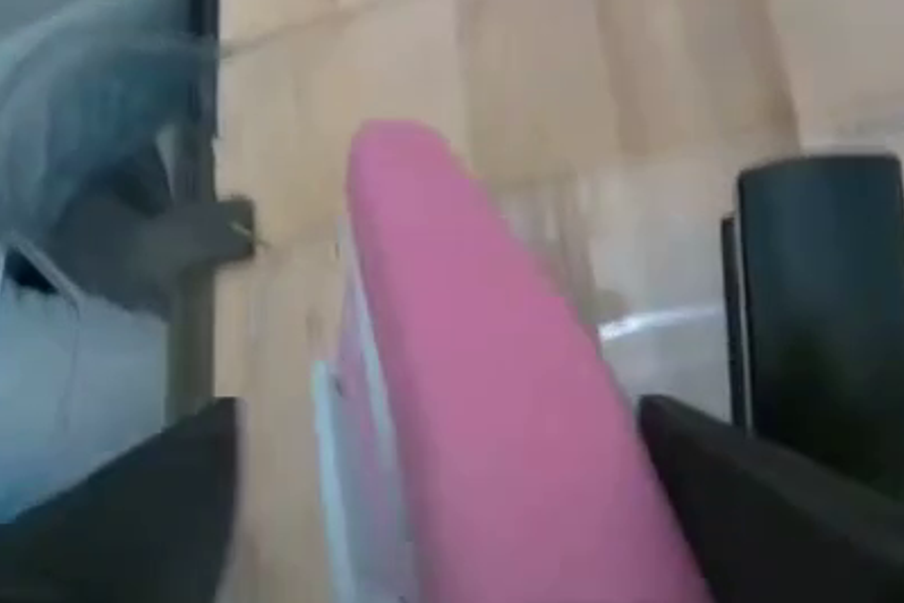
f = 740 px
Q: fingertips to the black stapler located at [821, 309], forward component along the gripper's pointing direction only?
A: 2.2cm
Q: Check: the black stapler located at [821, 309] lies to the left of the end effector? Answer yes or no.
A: No
